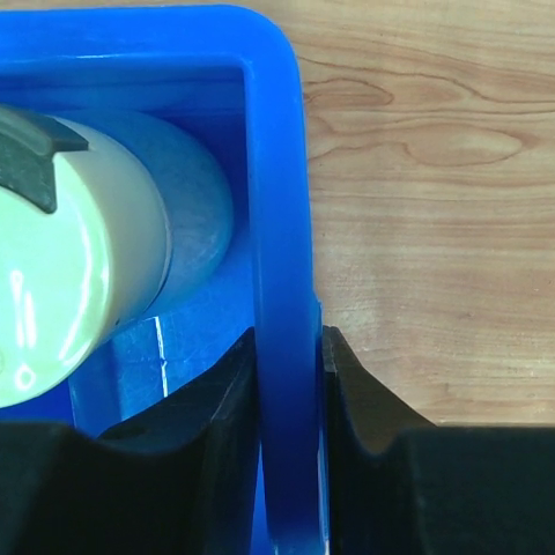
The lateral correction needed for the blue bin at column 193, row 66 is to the left.
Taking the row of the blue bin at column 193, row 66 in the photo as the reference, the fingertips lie below it.
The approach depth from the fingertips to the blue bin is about 0.025 metres.
